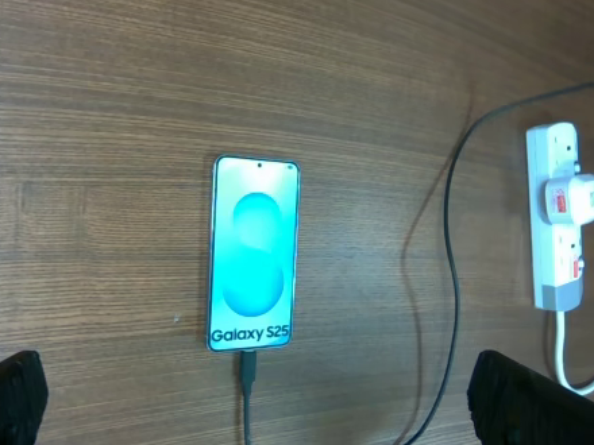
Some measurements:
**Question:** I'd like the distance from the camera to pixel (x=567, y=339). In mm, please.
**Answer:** about 557 mm

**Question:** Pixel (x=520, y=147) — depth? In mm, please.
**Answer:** about 498 mm

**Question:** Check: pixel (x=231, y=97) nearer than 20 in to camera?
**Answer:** yes

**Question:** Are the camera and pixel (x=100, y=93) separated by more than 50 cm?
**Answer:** no

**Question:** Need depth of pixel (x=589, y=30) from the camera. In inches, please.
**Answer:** about 21.8 in

